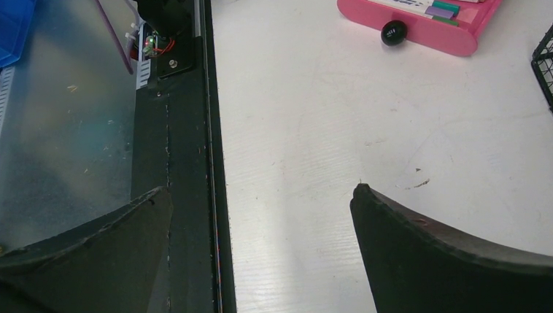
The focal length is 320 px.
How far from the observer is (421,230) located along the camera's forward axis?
9.1 centimetres

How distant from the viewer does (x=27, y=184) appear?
53.9 centimetres

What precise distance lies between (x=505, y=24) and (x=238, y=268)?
0.430 m

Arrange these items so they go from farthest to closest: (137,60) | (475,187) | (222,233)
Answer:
(137,60)
(222,233)
(475,187)

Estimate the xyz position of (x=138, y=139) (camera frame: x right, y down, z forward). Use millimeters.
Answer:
(-218, -27, 489)

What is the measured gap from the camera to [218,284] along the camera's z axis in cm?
38.0

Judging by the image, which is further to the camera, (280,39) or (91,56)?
(91,56)

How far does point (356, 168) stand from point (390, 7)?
197mm

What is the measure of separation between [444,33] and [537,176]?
178 millimetres

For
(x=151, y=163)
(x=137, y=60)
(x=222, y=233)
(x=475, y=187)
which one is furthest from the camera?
(x=137, y=60)

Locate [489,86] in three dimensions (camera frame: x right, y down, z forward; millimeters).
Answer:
(239, -79, 362)

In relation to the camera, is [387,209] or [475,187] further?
[475,187]

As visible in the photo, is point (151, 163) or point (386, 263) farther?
point (151, 163)

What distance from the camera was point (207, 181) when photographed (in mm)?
430

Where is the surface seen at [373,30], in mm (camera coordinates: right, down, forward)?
(131, -170, 428)

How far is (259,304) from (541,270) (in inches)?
13.77

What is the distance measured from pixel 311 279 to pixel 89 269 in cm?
30.7

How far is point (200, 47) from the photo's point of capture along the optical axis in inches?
20.15

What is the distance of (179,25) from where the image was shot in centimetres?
51.9

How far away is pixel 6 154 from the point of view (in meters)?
0.582

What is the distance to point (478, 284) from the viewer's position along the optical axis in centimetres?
6.4

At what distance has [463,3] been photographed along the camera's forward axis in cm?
38.7

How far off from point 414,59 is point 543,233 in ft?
0.754
